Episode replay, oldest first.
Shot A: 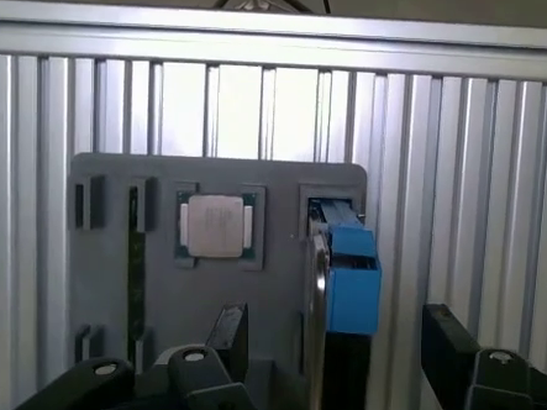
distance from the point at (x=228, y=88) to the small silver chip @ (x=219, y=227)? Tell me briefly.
Around 9.7 centimeters.
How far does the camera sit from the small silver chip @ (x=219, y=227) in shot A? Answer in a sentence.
It's 32.9 centimeters away.
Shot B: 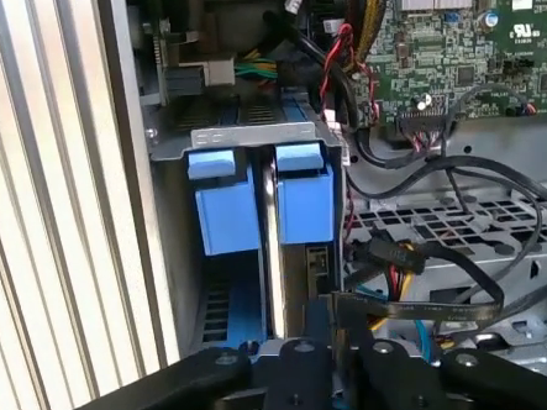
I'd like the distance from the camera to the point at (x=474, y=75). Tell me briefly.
30.7 centimeters.
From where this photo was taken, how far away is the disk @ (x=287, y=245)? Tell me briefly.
19.5 centimeters, roughly.
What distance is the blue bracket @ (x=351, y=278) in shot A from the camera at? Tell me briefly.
Estimated at 19.1 centimeters.
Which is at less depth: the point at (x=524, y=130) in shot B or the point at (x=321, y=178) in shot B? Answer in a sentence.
It's the point at (x=321, y=178) in shot B.
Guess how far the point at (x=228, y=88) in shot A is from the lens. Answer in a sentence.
The depth is 33.7 centimeters.
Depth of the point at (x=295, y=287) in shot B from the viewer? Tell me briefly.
20.2 centimeters from the camera.
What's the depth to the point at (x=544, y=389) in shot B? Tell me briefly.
Depth: 9.5 centimeters.
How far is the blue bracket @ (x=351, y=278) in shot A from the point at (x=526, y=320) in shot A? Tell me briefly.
About 23.2 centimeters, straight-line.
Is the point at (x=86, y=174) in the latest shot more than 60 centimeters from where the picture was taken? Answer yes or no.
no
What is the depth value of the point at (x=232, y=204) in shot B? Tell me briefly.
18.3 centimeters, roughly.
